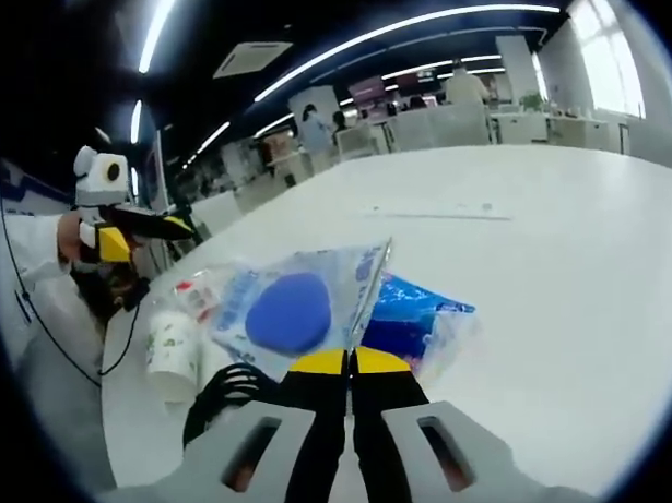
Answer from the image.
[INFO] the spot at pixel <187, 157> depth estimate: 402 cm
[INFO] range to the spot at pixel <189, 75>: 215 cm
[INFO] Distance (the spot at pixel <282, 165>, the spot at pixel <187, 157>): 224 cm
[INFO] the spot at pixel <204, 136> observed depth: 409 cm
[INFO] the spot at pixel <204, 136> to the spot at pixel <264, 371> straight line: 553 cm
[INFO] the spot at pixel <282, 165> depth estimate: 470 cm
